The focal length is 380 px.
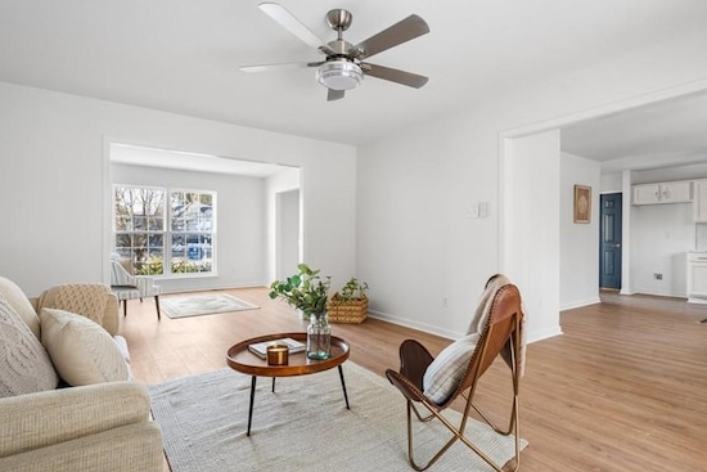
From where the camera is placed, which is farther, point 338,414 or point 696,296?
point 696,296

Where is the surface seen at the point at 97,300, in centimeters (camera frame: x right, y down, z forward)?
(-194, 49, 302)

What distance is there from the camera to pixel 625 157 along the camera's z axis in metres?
6.61

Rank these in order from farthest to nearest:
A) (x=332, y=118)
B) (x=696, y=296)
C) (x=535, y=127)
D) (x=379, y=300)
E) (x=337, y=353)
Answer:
1. (x=696, y=296)
2. (x=379, y=300)
3. (x=332, y=118)
4. (x=535, y=127)
5. (x=337, y=353)

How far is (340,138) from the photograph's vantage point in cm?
544

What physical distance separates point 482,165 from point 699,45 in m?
1.86

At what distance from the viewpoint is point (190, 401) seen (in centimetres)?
265

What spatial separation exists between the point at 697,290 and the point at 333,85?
7597 mm

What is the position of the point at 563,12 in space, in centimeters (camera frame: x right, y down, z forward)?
(130, -139, 229)

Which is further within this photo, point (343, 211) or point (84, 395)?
point (343, 211)

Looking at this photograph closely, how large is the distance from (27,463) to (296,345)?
5.40 ft

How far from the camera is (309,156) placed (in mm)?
5480

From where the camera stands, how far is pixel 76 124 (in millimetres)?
3996

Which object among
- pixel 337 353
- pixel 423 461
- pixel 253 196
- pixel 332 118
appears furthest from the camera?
pixel 253 196

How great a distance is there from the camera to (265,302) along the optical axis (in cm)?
674

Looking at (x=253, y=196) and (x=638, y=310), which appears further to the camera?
(x=253, y=196)

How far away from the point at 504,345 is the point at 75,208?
4217 millimetres

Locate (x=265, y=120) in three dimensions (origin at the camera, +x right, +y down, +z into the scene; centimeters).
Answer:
(-105, -139, 465)

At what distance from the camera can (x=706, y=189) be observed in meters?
6.40

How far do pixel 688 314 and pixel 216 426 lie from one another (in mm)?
6601

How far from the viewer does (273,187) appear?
8.64 metres

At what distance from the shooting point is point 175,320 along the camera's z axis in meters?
5.27

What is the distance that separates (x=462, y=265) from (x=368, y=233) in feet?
6.03
